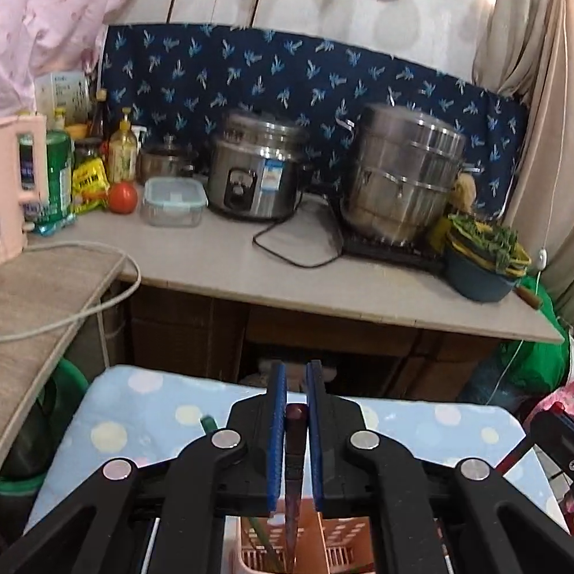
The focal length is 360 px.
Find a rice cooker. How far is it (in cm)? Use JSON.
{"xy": [258, 169], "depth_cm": 81.3}
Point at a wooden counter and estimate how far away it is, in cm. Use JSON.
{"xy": [295, 284], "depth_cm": 69.0}
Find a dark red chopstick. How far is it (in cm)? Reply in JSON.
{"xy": [293, 487], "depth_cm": 10.9}
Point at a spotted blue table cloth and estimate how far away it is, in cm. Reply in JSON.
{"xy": [133, 417], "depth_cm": 39.1}
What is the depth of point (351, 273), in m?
0.781
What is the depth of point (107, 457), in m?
0.330
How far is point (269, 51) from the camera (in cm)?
90.8
